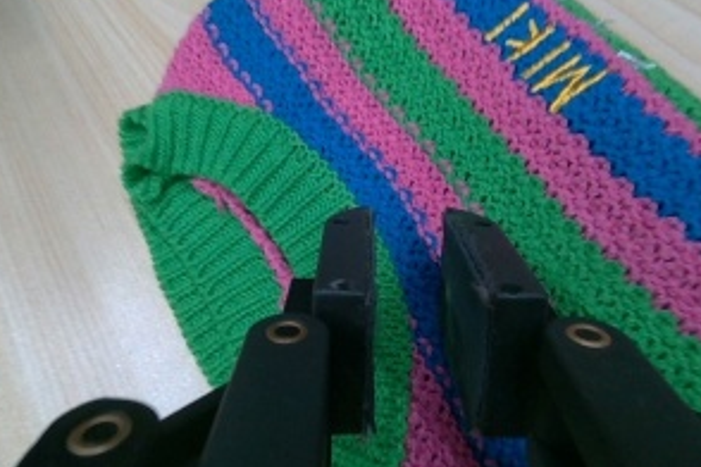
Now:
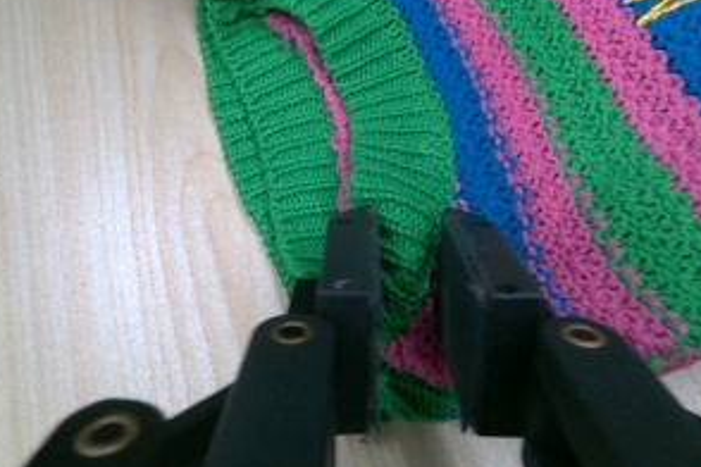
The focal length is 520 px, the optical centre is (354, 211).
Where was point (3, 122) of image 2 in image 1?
out of view
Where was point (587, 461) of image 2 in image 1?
on the gripper
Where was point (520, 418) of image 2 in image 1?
on the gripper
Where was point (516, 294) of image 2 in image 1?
on the gripper
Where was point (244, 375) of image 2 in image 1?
on the gripper
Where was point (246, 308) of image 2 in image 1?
out of view
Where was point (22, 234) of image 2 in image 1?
out of view
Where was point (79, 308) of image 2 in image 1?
out of view
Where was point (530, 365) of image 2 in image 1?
on the gripper
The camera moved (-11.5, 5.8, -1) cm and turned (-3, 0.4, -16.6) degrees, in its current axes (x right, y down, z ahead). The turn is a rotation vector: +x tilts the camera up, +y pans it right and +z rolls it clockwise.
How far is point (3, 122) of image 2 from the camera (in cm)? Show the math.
In image 1: out of view, so can't triangulate
Depth ≈ 14.4 cm
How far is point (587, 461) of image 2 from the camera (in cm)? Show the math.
In image 1: it moves with the camera, so can't triangulate
Depth ≈ 5.2 cm
